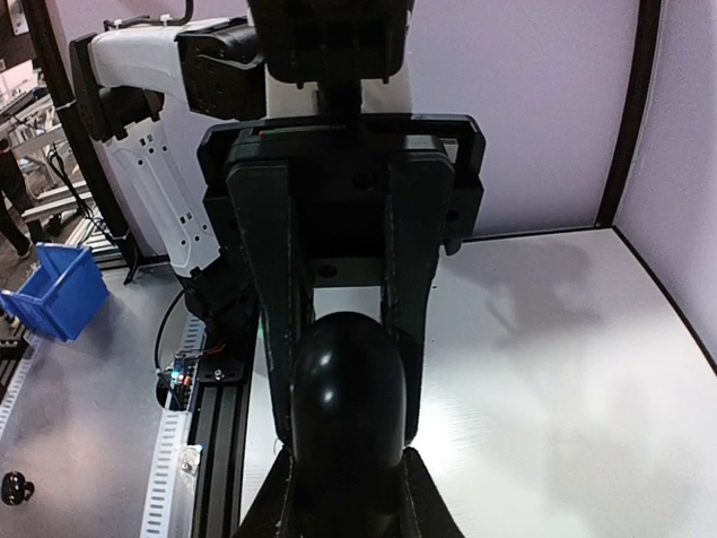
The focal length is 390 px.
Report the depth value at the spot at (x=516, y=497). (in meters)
0.355 meters.

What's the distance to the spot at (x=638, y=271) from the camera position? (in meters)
0.600 meters.

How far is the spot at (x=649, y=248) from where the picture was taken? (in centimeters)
62.0 centimeters.

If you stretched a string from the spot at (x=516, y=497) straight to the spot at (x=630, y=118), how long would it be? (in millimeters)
684 millimeters.

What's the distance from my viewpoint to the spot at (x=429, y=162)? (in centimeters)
11.0 centimeters.

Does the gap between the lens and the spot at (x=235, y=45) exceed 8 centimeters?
Yes.

